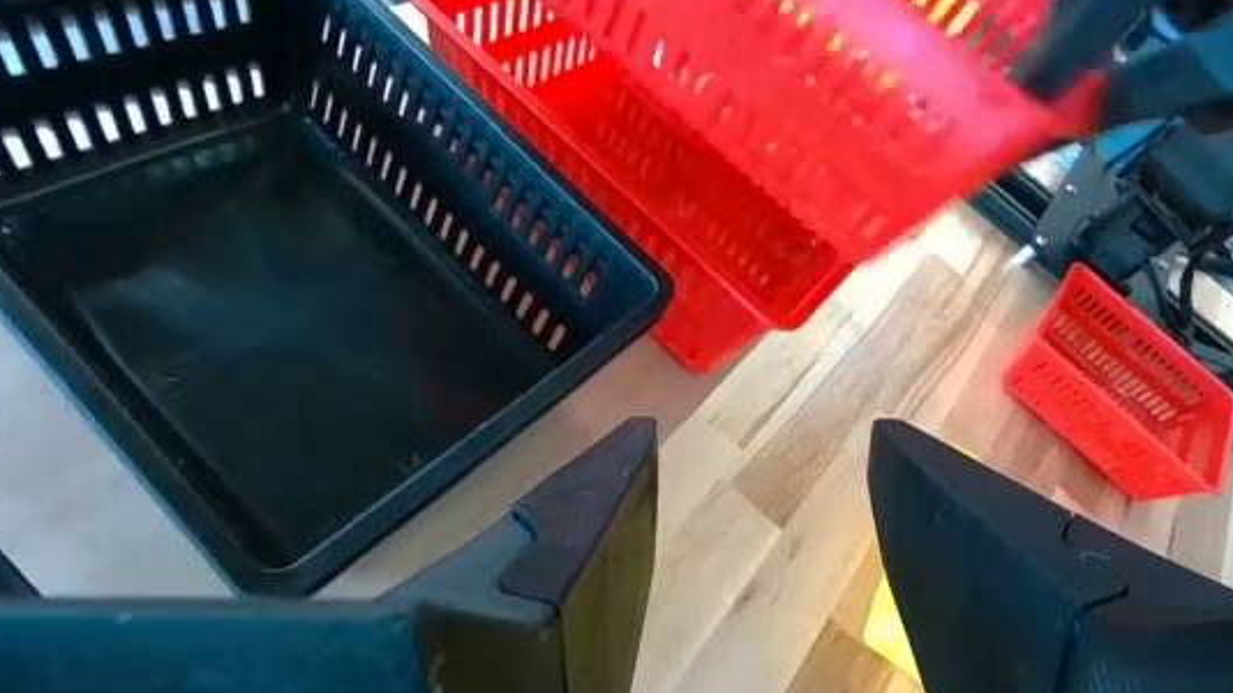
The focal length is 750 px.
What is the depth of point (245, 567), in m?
0.123
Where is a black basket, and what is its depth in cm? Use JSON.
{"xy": [312, 282], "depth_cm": 21.5}
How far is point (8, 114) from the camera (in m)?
0.181
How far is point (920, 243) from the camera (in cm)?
59.7
